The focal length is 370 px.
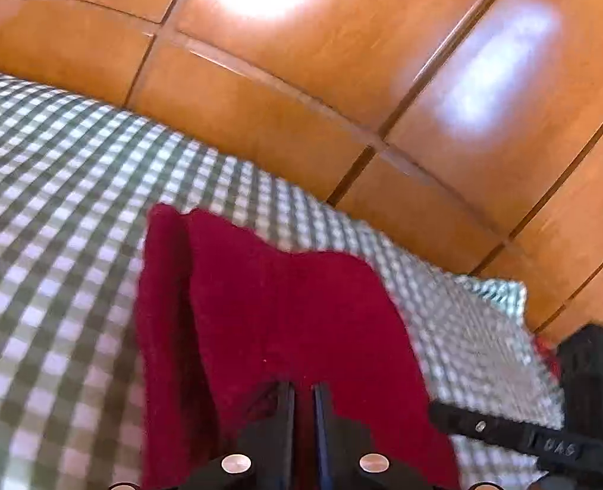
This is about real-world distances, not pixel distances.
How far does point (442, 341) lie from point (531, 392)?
0.921 ft

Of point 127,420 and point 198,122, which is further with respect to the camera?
point 198,122

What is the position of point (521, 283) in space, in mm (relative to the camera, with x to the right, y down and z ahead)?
(567, 77, 832)

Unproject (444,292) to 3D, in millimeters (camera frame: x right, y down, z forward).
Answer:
(267, 83, 651)

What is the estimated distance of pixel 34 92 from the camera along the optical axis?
0.40 meters

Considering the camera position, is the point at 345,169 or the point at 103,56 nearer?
the point at 103,56

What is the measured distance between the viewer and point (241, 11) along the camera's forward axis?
482 mm

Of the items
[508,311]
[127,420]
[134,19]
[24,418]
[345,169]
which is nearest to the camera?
[24,418]

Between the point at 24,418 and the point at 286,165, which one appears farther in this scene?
the point at 286,165

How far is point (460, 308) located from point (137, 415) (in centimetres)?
60.7

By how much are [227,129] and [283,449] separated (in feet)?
1.88

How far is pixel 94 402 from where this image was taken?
0.18 m

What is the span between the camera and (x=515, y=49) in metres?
0.51

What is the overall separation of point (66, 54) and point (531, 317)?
4.150ft

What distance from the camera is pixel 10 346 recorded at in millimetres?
172

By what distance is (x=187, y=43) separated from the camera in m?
0.50

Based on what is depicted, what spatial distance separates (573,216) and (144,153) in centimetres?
89.8

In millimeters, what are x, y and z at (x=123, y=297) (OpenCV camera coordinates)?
(-135, 35, 258)

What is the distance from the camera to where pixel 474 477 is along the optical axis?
0.30 meters

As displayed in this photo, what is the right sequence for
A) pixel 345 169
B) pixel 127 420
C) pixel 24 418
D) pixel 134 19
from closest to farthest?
pixel 24 418
pixel 127 420
pixel 134 19
pixel 345 169

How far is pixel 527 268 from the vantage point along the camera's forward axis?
0.81 meters

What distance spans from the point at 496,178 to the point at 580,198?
27.0 centimetres

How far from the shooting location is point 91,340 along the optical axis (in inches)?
8.37
